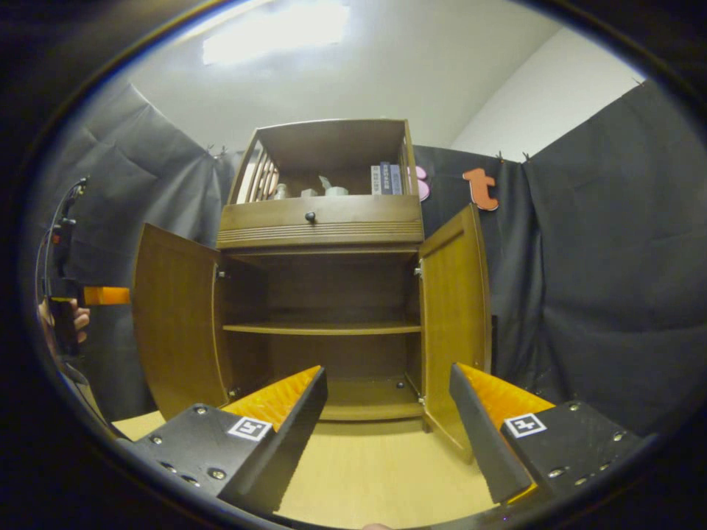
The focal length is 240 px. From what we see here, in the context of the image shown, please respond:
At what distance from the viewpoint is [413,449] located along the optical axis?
1.454ft

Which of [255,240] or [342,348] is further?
[342,348]

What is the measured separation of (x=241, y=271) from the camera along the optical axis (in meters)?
0.72

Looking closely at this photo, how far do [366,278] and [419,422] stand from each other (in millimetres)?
638

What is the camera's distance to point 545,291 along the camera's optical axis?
35.63 inches

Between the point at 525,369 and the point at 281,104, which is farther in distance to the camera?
the point at 281,104

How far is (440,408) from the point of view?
433mm

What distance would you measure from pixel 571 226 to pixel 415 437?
1.21 m

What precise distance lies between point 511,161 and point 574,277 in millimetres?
952

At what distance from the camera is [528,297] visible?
923 mm

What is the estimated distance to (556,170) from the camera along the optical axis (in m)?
0.84

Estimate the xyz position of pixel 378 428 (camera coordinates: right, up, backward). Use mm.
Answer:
(56, -575, -572)

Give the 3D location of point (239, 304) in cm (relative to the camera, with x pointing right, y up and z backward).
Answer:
(-37.0, -13.8, -69.2)

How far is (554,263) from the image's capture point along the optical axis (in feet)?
2.84

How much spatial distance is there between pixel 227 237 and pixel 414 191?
1.819 ft

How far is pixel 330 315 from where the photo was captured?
90.7 centimetres

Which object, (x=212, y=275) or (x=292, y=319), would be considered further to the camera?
(x=292, y=319)
